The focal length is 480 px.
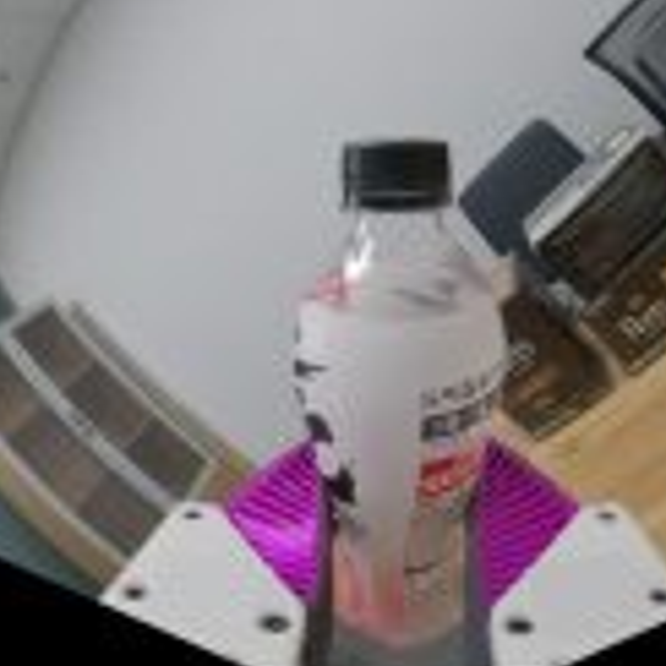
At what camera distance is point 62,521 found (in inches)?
63.72

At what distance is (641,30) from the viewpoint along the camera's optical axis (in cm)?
77.5

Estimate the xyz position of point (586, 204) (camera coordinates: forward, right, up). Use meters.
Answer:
(0.317, 0.192, 0.094)

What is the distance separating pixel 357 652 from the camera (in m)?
1.533

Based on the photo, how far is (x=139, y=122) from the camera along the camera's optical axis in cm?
167.2

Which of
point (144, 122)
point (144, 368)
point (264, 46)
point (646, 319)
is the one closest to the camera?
point (646, 319)

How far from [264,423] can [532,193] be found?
153.4cm

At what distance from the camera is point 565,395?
40.6cm

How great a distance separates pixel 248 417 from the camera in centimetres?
219.0

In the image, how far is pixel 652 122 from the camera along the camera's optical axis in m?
1.232

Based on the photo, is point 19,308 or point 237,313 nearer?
point 237,313

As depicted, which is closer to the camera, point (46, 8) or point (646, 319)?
point (646, 319)

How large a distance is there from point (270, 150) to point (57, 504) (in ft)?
5.147

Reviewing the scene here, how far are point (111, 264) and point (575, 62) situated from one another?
2046 mm

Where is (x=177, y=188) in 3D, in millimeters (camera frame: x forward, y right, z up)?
(1760, -630, 543)

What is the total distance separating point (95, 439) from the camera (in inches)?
70.76

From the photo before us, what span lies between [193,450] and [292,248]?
108.4 cm

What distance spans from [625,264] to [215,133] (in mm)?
1608

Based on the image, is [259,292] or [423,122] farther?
[259,292]

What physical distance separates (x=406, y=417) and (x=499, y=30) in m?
1.580

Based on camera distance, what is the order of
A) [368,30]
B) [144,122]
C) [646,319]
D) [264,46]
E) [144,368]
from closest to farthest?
[646,319] → [368,30] → [264,46] → [144,122] → [144,368]

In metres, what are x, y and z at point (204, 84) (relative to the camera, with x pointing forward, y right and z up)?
(1.547, -0.505, 0.884)

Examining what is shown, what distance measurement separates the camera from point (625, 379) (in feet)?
1.268
